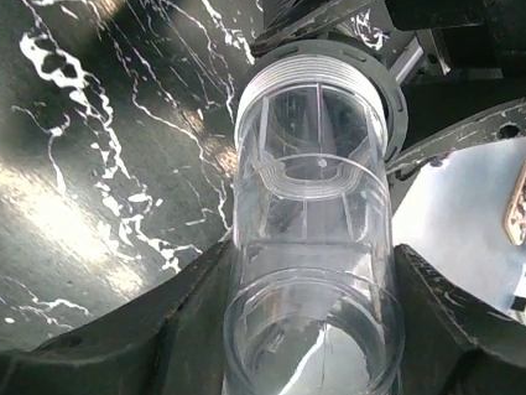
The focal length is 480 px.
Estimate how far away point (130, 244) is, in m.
0.348
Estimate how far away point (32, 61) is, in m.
0.296
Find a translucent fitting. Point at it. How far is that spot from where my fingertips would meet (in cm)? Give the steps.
Where the fingertips would meet: at (312, 253), depth ≈ 14.9 cm
Translucent fitting: at (312, 325), depth ≈ 11.0 cm
Ahead = object depth - fingertip depth = 11.0 - 14.9 = -3.9 cm
Right of the fingertips ≈ 0.1 cm
Down from the fingertips ≈ 1.1 cm
Total distance = sqrt(ahead^2 + right^2 + down^2) = sqrt((-3.9)^2 + 0.1^2 + 1.1^2) = 4.1 cm
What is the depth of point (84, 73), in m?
0.319
